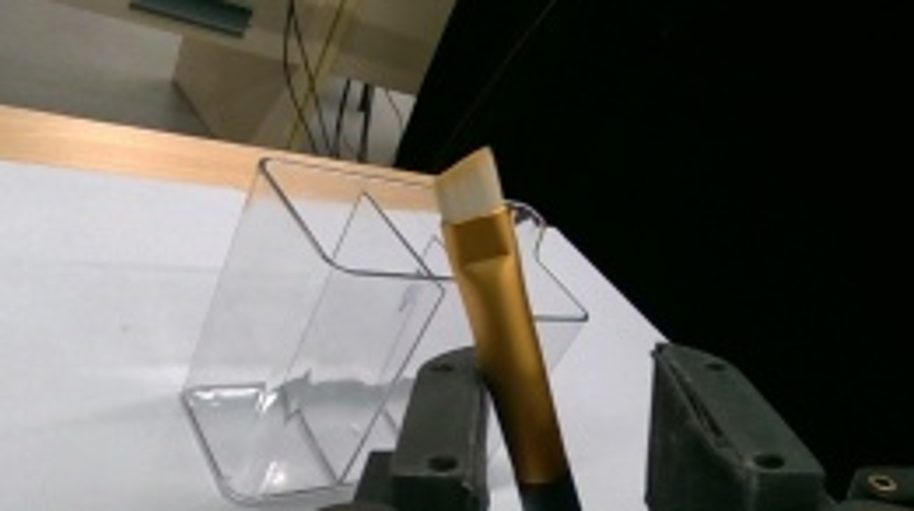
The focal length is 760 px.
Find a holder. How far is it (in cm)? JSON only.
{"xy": [337, 309], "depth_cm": 22.1}
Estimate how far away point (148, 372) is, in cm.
29.0
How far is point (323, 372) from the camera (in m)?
0.238
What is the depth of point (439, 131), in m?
1.458
